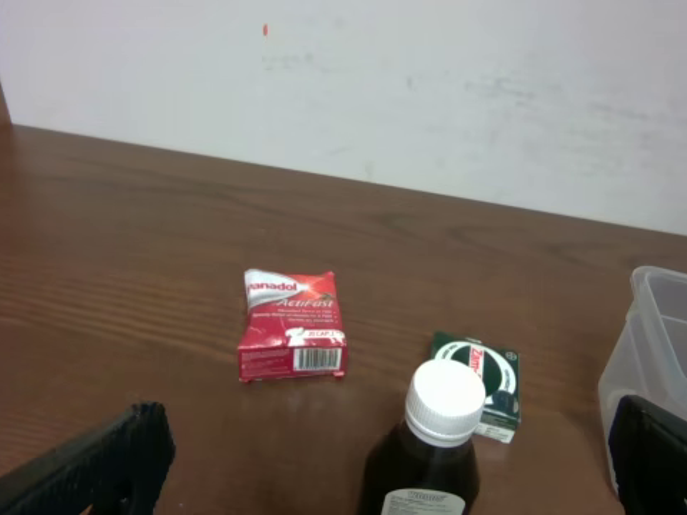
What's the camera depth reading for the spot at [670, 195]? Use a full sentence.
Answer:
The spot at [670, 195] lies at roughly 543 millimetres from the camera.
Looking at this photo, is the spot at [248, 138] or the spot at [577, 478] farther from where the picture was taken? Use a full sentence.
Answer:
Between the spot at [248, 138] and the spot at [577, 478], the more distant from the lens is the spot at [248, 138].
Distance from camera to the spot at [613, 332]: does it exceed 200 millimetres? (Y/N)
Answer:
Y
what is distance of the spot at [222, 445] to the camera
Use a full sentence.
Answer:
The distance between the lens and the spot at [222, 445] is 275 millimetres.
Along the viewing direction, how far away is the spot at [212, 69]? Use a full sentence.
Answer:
The range from the camera to the spot at [212, 69] is 569 millimetres.
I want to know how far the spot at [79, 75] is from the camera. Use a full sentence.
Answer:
The distance from the camera to the spot at [79, 75] is 606 millimetres.
